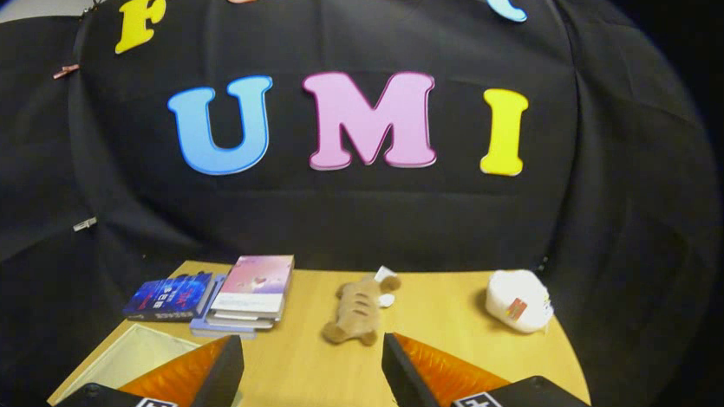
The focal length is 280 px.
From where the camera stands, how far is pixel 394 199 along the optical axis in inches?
32.25

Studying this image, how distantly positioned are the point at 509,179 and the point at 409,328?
0.591 meters

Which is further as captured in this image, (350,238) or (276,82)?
(350,238)

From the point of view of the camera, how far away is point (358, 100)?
720 millimetres

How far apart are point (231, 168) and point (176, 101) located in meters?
0.310

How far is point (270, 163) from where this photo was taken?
2.528 ft

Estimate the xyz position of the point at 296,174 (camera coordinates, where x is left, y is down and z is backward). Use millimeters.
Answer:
(183, -96, -785)

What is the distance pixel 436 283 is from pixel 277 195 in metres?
0.551

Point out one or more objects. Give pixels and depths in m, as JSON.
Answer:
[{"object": "tan plush toy", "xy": [357, 310], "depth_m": 0.579}, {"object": "small tag", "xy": [518, 301], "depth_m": 0.505}]

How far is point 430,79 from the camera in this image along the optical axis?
2.315 ft

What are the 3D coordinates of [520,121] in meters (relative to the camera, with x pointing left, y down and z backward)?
(-0.502, -0.299, -0.756)

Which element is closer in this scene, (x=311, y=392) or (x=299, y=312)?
(x=311, y=392)

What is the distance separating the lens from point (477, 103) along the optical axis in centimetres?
73.5

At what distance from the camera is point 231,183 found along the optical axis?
2.582 feet

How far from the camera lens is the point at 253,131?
0.732m

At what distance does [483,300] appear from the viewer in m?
0.673

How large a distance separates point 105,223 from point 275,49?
95.0 cm

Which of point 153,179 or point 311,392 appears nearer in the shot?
point 311,392
